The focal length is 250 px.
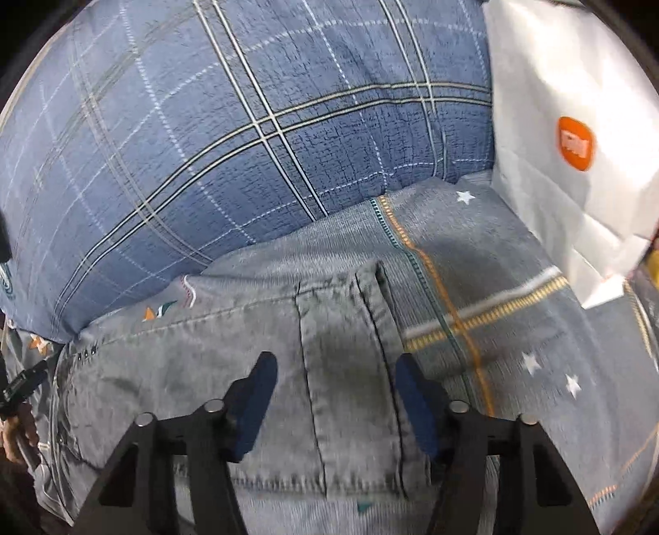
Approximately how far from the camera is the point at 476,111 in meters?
0.17

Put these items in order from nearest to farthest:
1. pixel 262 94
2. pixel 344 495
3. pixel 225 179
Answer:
pixel 344 495 → pixel 262 94 → pixel 225 179

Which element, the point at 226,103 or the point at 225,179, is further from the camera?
the point at 225,179

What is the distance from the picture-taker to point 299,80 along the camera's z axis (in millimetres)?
152

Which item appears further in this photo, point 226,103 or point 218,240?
point 218,240

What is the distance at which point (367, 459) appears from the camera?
0.13m

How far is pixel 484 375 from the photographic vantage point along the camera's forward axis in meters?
0.14

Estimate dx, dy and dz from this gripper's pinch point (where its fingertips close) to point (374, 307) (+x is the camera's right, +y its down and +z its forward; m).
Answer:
(0.028, -0.022, 0.054)

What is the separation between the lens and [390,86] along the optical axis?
158 mm

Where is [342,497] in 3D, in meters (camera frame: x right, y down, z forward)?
(0.005, 0.135, 0.122)

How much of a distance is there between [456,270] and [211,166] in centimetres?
22.5

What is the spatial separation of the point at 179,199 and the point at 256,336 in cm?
15.5

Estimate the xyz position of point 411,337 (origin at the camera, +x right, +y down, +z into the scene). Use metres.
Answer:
(0.053, 0.035, 0.167)

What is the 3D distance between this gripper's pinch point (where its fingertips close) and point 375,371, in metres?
0.04

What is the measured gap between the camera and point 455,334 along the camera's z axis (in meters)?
0.16

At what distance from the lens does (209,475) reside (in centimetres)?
4.6

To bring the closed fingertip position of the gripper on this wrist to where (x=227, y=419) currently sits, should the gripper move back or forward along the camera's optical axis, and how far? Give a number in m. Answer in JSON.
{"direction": "back", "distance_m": 0.059}

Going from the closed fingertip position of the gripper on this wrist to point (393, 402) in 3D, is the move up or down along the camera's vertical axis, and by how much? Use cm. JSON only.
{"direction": "down", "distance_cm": 3.5}

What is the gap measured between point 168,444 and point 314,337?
0.13m

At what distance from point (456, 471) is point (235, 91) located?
25.6cm

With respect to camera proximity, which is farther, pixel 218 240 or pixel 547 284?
pixel 218 240

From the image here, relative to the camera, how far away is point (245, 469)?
5.74 inches

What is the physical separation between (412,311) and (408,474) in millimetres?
112

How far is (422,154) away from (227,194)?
18.5 centimetres

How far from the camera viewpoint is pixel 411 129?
7.32 inches

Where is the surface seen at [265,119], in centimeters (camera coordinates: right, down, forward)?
(-5.6, -13.7, 17.1)

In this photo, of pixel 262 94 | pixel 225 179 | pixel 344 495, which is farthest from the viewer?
pixel 225 179
